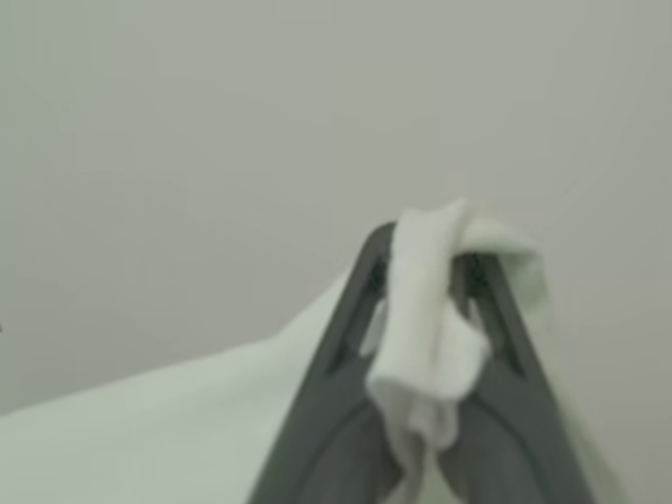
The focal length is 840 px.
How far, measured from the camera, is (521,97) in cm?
32.7

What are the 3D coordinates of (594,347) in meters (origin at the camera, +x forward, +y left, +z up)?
(0.354, -0.109, -0.040)

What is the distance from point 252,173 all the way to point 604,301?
16.2 centimetres

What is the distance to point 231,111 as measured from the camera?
1.222ft

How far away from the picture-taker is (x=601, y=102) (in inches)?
12.50

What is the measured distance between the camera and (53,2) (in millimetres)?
382

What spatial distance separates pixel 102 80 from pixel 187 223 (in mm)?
75

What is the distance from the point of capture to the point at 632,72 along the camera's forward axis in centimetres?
31.0

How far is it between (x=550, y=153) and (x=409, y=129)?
0.059m

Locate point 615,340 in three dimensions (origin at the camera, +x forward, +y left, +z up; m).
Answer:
(0.350, -0.116, -0.037)

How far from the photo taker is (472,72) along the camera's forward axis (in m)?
0.332

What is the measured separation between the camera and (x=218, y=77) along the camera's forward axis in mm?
369

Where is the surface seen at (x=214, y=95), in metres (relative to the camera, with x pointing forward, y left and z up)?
(0.372, 0.054, 0.069)

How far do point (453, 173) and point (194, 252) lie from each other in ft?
0.428

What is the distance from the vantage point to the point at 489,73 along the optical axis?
0.329 m

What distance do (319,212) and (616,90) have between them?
0.455ft

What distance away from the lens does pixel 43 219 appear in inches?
16.76
